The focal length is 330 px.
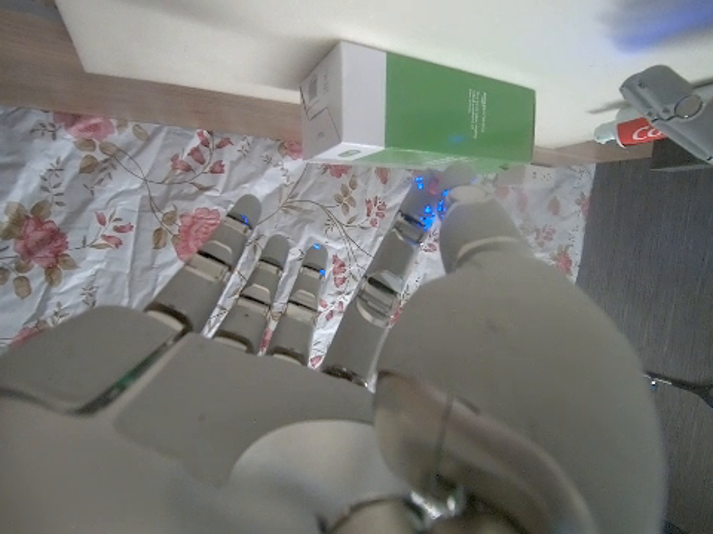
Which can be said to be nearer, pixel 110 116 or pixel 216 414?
pixel 216 414

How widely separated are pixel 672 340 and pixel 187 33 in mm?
2432

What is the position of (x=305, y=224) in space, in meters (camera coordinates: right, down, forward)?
(-0.093, -0.069, 0.592)

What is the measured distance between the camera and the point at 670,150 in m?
0.50

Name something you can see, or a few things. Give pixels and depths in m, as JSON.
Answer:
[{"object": "box", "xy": [425, 110], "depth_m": 0.256}]

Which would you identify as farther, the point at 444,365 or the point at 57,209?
the point at 57,209

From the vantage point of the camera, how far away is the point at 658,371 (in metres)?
1.88

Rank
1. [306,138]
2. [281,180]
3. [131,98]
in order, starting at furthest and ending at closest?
[281,180]
[131,98]
[306,138]

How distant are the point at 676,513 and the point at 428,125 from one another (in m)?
2.64

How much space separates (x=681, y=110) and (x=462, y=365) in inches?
8.86

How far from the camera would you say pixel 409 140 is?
0.25 metres

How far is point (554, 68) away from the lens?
0.895 ft

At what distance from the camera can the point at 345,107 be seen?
22.4cm

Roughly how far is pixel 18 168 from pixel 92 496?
52.7 cm

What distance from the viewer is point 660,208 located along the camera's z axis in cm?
187.7

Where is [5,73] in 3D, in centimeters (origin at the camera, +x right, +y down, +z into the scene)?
(-31.5, -16.0, 28.1)

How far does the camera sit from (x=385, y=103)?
0.783 feet

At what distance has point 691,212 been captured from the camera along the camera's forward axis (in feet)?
5.86
